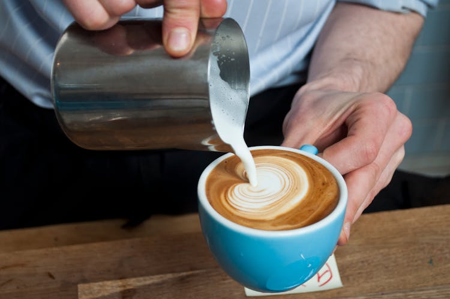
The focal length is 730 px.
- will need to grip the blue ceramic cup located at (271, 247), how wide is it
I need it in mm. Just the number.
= 91
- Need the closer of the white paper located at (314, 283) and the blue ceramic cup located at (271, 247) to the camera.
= blue ceramic cup
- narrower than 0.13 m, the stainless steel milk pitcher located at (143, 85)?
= Yes.
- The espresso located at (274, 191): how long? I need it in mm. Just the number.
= 88
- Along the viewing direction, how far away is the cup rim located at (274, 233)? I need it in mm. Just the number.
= 441
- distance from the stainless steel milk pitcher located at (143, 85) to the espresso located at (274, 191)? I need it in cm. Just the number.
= 11.9
